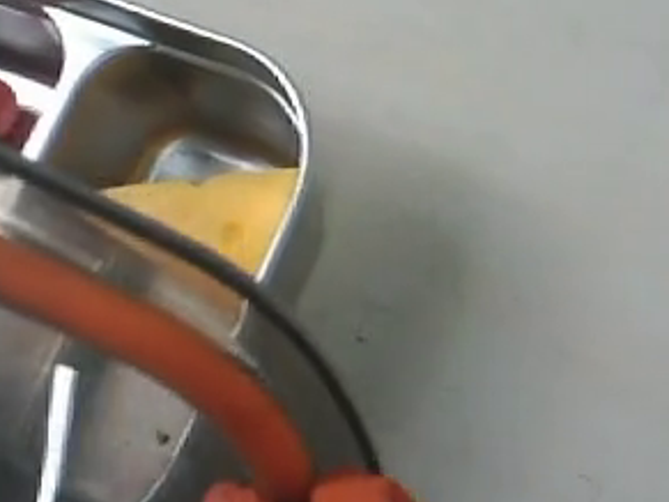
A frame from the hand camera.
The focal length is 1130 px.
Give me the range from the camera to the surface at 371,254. About 14.3 in from the camera.
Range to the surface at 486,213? The surface at 486,213 sits about 14.2 in away.
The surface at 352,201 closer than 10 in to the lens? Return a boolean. False
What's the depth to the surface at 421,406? It's about 13.6 in away.
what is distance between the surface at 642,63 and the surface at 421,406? About 5.1 in, straight-line.
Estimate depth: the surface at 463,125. The surface at 463,125 sits about 14.7 in away.
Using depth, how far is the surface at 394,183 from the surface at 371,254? It comes to 1.0 in.
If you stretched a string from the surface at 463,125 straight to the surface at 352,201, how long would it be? Best guess: 1.7 in.
